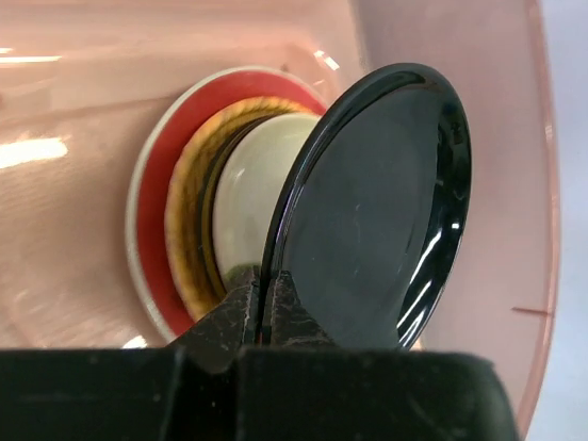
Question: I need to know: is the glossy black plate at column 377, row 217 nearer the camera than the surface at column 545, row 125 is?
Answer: Yes.

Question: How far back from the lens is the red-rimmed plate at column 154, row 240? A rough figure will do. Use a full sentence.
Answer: The z-distance from the camera to the red-rimmed plate at column 154, row 240 is 23 cm.

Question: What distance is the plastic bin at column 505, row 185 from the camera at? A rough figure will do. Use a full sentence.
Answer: The plastic bin at column 505, row 185 appears at a camera distance of 34 cm.

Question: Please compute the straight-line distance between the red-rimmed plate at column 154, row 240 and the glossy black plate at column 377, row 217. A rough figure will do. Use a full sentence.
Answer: Going straight from the red-rimmed plate at column 154, row 240 to the glossy black plate at column 377, row 217 covers 12 cm.

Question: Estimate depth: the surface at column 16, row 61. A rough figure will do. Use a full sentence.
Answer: Relative to the camera, the surface at column 16, row 61 sits at a depth of 21 cm.

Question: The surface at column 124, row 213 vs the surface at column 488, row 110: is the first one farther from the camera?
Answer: No.

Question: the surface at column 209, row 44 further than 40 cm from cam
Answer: No.

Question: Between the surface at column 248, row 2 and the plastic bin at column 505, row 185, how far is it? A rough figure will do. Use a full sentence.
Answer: The plastic bin at column 505, row 185 and the surface at column 248, row 2 sit about 24 cm from each other.

